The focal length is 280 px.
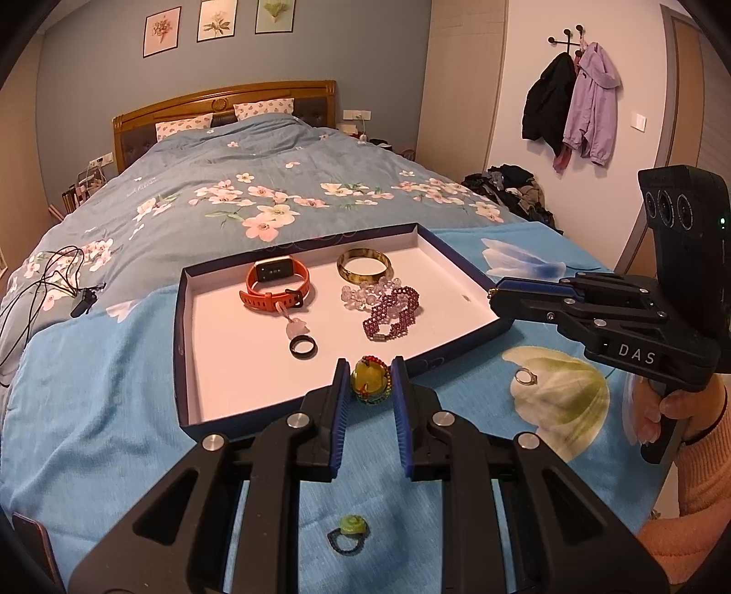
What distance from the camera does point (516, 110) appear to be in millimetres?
1374

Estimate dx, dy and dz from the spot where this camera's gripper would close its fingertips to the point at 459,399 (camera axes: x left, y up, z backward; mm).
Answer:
(-71, -47, -69)

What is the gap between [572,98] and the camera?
0.910 metres

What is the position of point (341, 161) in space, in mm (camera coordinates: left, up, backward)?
(116, 552, -1078)

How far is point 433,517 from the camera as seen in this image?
0.129 m

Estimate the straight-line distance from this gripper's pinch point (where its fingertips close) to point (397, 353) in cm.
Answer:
10.5

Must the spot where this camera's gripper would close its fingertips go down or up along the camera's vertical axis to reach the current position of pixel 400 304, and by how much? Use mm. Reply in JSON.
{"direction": "up", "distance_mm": 25}

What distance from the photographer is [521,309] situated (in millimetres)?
146

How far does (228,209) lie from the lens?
51.8 centimetres

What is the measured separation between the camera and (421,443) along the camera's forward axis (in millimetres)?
73

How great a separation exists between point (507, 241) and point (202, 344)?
452 mm

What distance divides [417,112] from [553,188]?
5.012 feet

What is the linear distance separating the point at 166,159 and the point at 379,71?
71.72 inches

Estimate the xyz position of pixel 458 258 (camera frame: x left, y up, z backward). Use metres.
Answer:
(-0.104, 0.041, -0.314)

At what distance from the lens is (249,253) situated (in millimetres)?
282

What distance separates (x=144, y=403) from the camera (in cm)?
15.7

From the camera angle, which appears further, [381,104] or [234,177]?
[381,104]

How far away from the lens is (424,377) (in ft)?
0.707

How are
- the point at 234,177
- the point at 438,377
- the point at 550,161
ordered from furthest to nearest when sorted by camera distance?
the point at 550,161 → the point at 234,177 → the point at 438,377

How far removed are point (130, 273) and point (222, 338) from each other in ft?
1.088

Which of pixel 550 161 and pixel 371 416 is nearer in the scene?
pixel 371 416

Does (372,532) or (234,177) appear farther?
(234,177)

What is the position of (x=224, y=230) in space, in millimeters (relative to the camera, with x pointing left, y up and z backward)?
(269, 120, -464)

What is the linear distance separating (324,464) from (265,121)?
195.8 cm

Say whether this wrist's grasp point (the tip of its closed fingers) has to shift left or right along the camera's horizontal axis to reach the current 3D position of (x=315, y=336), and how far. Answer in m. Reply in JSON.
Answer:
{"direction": "left", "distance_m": 0.046}

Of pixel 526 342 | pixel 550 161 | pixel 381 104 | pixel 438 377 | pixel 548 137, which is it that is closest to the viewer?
pixel 438 377

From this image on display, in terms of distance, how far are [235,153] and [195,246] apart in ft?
3.205
